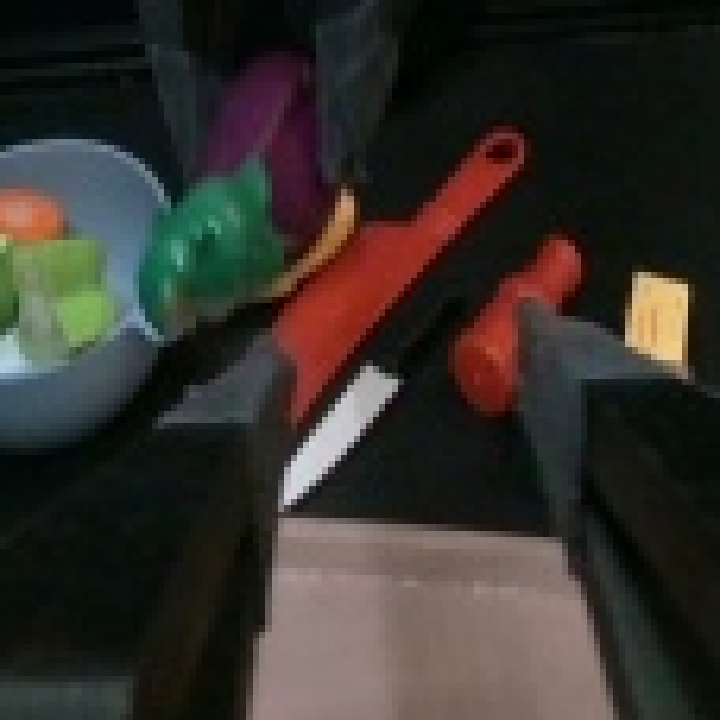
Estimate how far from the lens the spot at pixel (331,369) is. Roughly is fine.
In this image, the depth of the spot at pixel (331,369) is roughly 46 cm.
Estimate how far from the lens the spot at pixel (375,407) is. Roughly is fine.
In this image, the depth of the spot at pixel (375,407) is roughly 45 cm.
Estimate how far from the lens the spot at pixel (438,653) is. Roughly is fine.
In this image, the depth of the spot at pixel (438,653) is roughly 38 cm.
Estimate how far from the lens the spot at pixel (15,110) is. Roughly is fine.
In this image, the depth of the spot at pixel (15,110) is roughly 59 cm.
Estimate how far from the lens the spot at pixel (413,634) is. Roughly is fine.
In this image, the depth of the spot at pixel (413,634) is roughly 39 cm.
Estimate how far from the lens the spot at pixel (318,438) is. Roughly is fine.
In this image, the depth of the spot at pixel (318,438) is roughly 44 cm.
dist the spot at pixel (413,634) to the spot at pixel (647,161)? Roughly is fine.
Straight-line distance, the spot at pixel (413,634) to the spot at pixel (647,161): 27 cm.
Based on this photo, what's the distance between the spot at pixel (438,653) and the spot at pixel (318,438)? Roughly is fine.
The distance from the spot at pixel (438,653) to the spot at pixel (318,438) is 9 cm.
